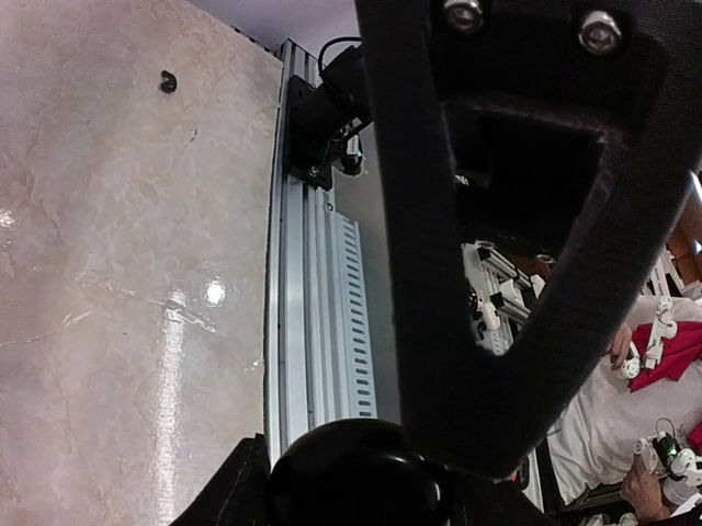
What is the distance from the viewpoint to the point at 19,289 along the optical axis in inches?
6.98

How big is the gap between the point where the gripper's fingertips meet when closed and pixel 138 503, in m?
0.184

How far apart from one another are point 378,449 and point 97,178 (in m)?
0.281

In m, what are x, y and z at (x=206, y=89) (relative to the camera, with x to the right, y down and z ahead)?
(-0.162, -0.194, 0.381)

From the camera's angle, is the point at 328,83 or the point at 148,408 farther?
the point at 328,83

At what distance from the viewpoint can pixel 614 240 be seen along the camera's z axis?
0.150 feet

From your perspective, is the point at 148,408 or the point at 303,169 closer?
the point at 148,408

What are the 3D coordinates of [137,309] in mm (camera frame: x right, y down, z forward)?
(-148, 32, 239)

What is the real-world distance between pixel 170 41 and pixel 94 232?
0.272m

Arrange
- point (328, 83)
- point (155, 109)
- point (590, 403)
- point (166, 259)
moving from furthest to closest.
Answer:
point (590, 403) > point (328, 83) > point (155, 109) > point (166, 259)

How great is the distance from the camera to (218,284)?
0.981 ft

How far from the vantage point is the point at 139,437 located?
0.662ft

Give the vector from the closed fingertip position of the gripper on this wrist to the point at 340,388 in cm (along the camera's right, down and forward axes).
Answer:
(-1.2, 6.5, 25.2)

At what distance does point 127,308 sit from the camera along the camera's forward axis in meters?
0.233

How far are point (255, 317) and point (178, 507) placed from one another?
0.165m

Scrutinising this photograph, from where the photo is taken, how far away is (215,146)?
358 mm

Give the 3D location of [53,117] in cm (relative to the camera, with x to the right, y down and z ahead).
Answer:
(-23.8, -11.6, 22.9)

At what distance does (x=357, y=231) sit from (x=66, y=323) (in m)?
0.345

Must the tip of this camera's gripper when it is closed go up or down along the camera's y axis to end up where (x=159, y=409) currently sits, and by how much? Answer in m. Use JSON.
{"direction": "down", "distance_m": 0.045}

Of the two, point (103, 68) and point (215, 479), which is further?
point (103, 68)

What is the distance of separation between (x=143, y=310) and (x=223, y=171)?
0.548 feet

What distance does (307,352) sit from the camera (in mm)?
338

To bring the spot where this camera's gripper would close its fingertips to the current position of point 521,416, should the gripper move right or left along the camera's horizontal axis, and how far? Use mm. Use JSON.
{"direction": "right", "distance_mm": 24}

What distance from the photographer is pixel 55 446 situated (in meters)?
0.159

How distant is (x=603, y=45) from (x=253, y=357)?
0.299 meters

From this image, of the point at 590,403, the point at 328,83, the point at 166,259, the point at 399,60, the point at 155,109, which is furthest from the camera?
the point at 590,403

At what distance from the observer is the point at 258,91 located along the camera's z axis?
1.481 feet
